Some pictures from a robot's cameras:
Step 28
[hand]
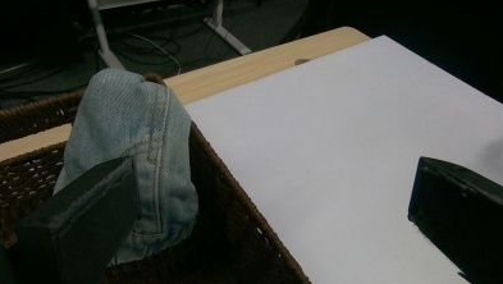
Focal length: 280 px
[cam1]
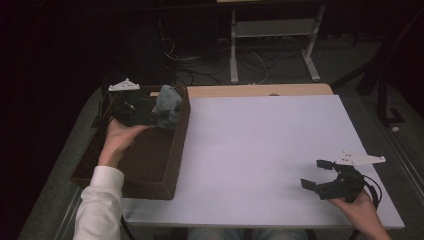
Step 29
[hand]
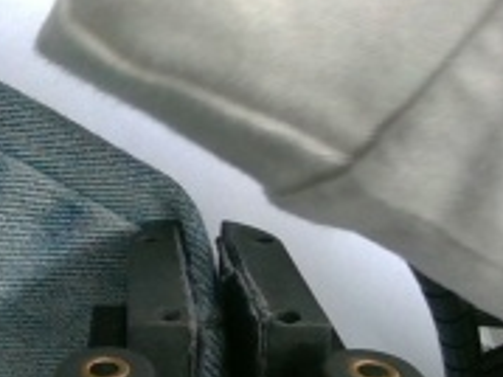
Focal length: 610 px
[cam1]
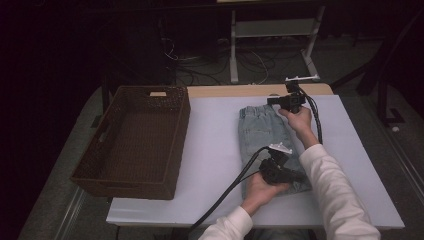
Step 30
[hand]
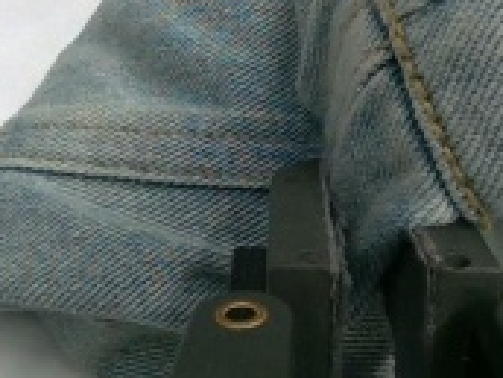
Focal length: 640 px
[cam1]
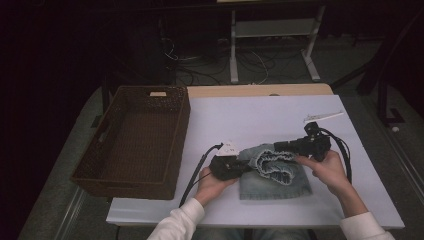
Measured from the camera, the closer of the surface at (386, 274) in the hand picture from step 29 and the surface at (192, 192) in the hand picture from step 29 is the surface at (192, 192) in the hand picture from step 29.
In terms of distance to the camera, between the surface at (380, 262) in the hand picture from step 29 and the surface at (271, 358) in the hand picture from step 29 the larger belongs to the surface at (380, 262) in the hand picture from step 29.
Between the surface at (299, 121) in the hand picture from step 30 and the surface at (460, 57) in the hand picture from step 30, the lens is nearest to the surface at (460, 57) in the hand picture from step 30.
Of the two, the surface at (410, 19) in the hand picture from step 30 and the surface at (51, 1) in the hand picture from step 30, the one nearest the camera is the surface at (410, 19) in the hand picture from step 30.
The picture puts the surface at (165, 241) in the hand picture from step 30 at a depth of 4 inches.
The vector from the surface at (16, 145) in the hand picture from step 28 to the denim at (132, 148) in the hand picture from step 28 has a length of 12 inches.
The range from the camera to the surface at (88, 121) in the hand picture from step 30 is 4 inches.
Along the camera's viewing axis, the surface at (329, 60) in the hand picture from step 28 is 22 inches out.
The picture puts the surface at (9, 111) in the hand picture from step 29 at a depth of 4 inches.
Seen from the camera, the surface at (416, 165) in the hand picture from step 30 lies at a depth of 3 inches.
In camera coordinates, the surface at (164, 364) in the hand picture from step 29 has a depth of 3 inches.
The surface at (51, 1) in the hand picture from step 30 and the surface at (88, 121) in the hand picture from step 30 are 5 inches apart.
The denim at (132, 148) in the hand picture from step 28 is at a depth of 7 inches.
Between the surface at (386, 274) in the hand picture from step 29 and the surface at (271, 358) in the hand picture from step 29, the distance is 6 inches.
